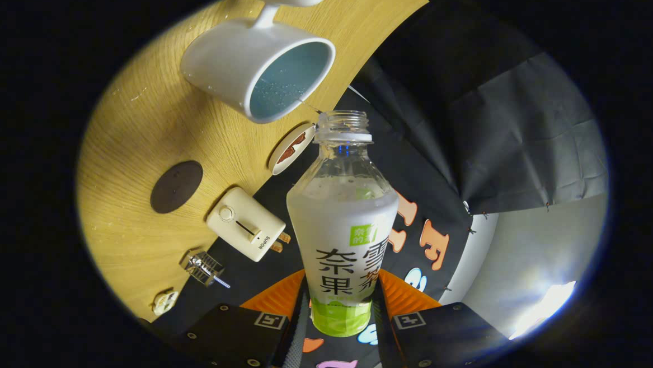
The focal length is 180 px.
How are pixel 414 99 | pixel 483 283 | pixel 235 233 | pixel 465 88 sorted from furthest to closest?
1. pixel 483 283
2. pixel 414 99
3. pixel 465 88
4. pixel 235 233

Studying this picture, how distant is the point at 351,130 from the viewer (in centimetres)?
8.3

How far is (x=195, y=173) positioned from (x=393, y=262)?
89.7cm

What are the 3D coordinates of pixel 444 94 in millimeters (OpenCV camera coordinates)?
(574, -530, 675)

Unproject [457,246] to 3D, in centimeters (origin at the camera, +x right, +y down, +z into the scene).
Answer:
(101.5, 54.7, 108.0)

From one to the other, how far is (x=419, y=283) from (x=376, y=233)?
3.661 feet

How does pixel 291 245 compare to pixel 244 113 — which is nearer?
pixel 244 113

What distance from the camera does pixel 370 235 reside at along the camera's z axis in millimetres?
78

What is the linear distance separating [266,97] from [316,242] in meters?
0.113

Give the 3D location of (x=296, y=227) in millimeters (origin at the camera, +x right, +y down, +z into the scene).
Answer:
(-15, 24, 88)

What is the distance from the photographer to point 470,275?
1236 millimetres

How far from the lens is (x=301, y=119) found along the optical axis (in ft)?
1.317

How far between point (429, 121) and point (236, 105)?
1059 millimetres

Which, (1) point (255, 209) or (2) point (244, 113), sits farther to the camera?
(1) point (255, 209)

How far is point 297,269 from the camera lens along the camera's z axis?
60.3 cm

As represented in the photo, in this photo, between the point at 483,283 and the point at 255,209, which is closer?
the point at 255,209

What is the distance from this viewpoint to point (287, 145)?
1.319ft

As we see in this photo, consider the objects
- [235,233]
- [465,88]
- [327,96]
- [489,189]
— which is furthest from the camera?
[489,189]

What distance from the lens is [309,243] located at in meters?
0.085

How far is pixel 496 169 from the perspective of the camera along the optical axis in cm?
79.6

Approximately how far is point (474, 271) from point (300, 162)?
2.184 meters

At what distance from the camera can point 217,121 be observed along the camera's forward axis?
16.5 centimetres

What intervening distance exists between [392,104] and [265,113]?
972 millimetres
